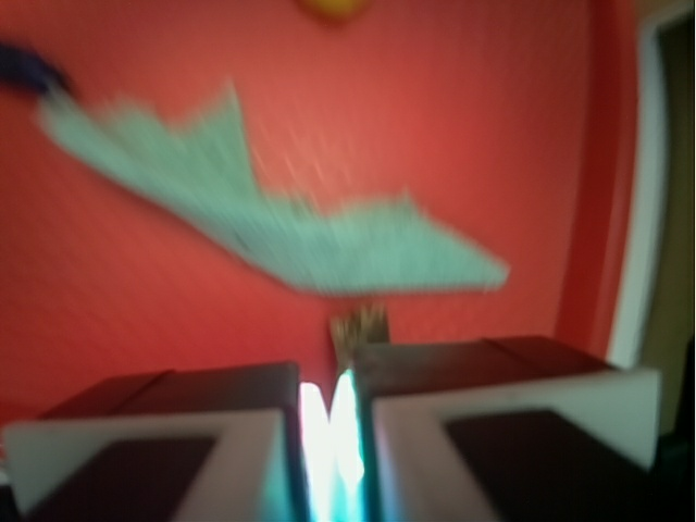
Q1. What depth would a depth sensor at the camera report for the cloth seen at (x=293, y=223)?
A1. ~0.129 m

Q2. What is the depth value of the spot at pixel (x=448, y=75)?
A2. ~0.135 m

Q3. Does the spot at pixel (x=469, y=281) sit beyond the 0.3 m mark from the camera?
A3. No

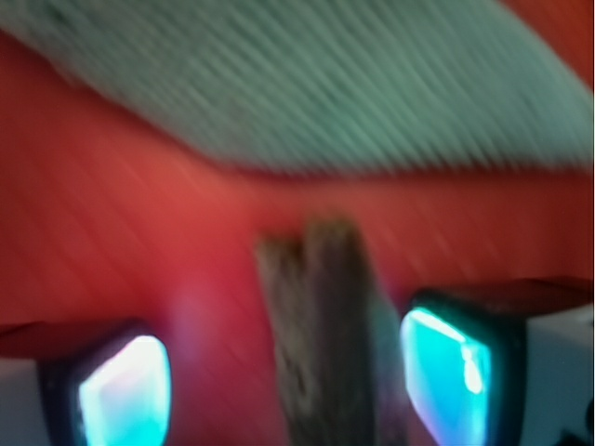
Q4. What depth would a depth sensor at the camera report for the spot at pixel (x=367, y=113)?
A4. ~0.060 m

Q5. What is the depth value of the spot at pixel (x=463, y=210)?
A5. ~0.069 m

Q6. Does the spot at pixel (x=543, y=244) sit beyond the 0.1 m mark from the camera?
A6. No

